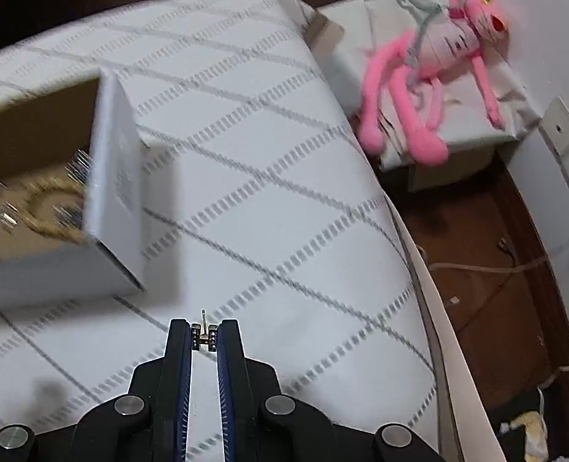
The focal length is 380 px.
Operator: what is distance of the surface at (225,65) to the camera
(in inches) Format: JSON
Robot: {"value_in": 11.7}
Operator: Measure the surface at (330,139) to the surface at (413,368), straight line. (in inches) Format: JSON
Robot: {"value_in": 6.2}
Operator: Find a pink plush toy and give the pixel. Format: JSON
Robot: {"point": [439, 64]}
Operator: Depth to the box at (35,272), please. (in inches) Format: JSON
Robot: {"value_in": 6.3}
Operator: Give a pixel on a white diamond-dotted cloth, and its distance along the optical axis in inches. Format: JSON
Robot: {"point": [267, 199], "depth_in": 9.4}
